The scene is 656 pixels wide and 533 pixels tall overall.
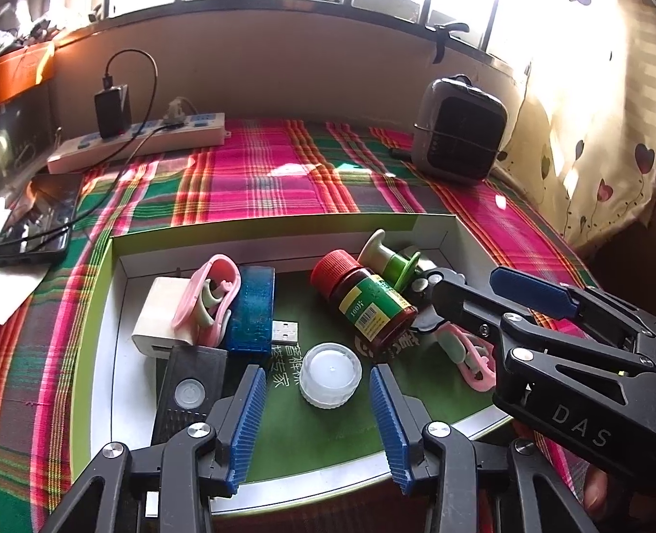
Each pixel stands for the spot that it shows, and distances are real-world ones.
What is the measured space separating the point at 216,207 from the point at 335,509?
22.6 cm

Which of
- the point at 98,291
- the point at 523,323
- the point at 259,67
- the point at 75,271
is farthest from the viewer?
the point at 259,67

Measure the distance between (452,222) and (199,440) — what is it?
0.716 ft

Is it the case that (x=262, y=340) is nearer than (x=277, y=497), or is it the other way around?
(x=277, y=497)

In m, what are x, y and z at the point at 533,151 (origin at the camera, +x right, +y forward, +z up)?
(0.436, 0.491, 0.255)

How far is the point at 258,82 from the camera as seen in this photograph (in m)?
0.418

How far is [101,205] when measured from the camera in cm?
21.8

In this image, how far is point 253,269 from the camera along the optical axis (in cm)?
16.5

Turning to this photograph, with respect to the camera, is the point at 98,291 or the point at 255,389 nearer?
the point at 255,389

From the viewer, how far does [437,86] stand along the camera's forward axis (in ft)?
0.973

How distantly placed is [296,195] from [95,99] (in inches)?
11.75

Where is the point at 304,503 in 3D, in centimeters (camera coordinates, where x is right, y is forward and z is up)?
(-0.7, 7.1, -7.3)

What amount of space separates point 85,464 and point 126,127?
0.392 metres

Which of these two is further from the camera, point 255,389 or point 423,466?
point 255,389

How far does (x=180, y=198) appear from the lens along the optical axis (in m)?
0.232

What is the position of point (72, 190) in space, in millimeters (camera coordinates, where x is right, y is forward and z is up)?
(-260, 218, 88)

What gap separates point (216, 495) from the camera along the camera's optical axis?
5.7 centimetres

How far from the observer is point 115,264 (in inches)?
5.64

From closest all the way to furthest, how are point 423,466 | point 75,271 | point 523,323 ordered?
point 423,466
point 523,323
point 75,271

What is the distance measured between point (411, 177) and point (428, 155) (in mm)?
36

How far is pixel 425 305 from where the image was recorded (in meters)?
0.166

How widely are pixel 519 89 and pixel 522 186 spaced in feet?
0.717

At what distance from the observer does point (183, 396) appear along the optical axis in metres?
0.100
